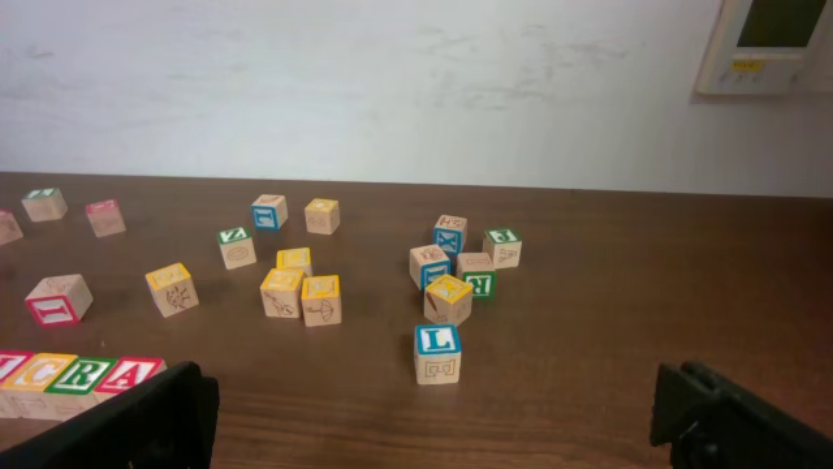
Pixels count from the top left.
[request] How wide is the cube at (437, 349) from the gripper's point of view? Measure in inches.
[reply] Approximately 1.3 inches
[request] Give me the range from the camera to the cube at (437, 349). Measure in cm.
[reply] Approximately 29.4 centimeters
